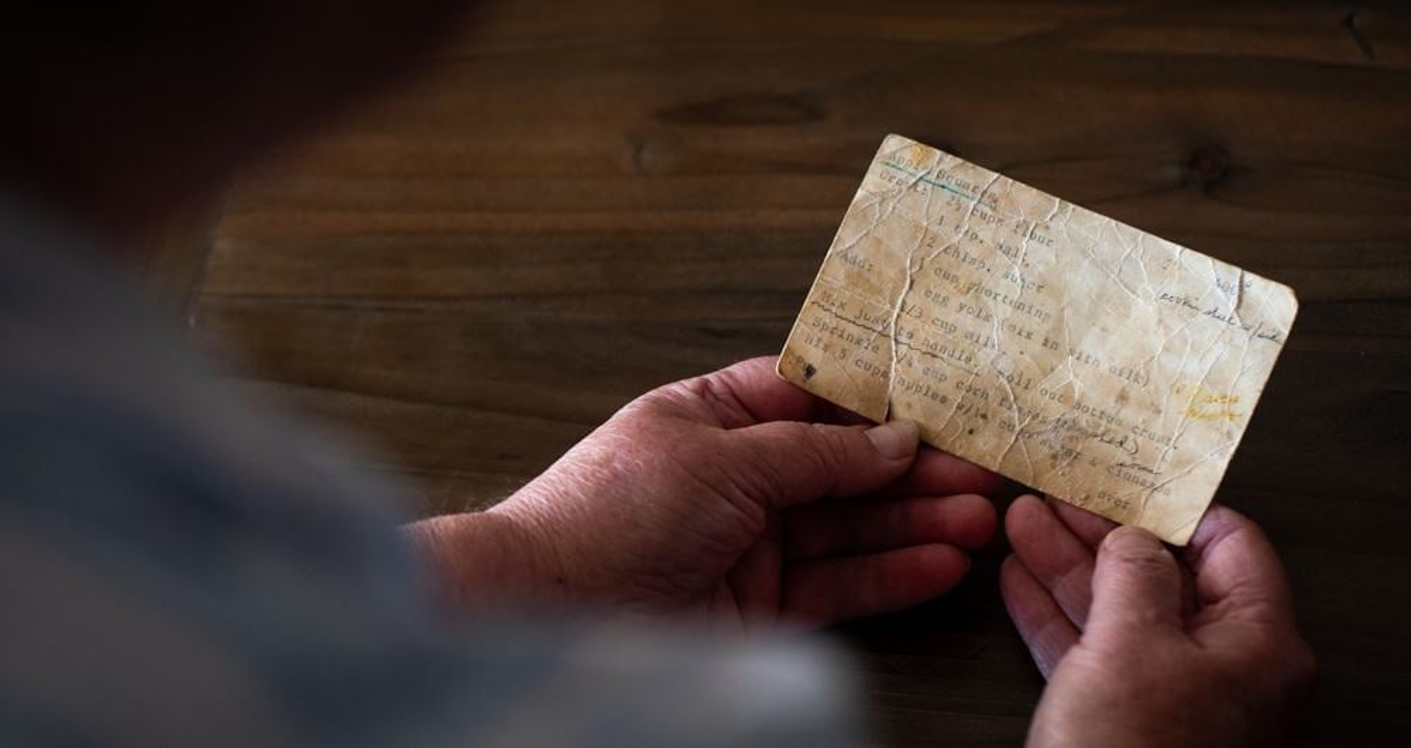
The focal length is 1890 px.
From the lens, point (x=1373, y=155) is about 0.566 meters away.
From the viewpoint, point (x=814, y=92) is farther than the aged recipe card at pixel (x=1037, y=339) by approximately 0.088 meters.
The camera is separated from point (x=1176, y=120) by 0.582 meters.
Relative to the camera, point (x=1012, y=555) sits at a depth of 0.515 meters.
The actual distance between point (x=814, y=92) and the aged recipe card at pixel (x=1037, y=339) is close to 0.132 meters.
The segment joining point (x=1373, y=155) and point (x=1012, y=555) has a length of 0.170 meters.
